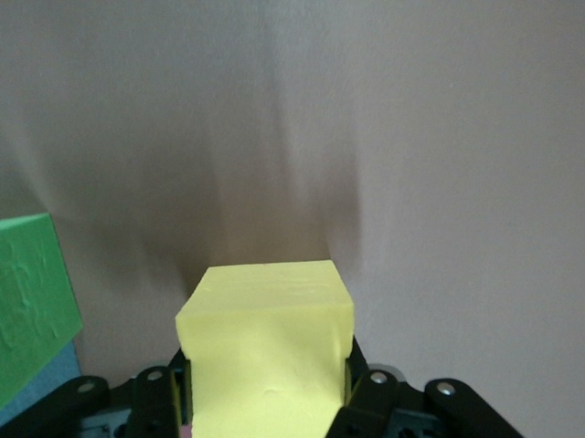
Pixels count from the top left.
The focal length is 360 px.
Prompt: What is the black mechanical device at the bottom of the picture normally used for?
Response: Grasping and holding objects

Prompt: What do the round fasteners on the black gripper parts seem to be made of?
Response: They seem to be made of shiny metal.

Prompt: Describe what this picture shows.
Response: A black gripper holds a yellow block above a plain grey surface, with a green block and something blue at the left edge.

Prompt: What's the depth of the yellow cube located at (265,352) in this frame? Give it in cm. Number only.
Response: 12.9

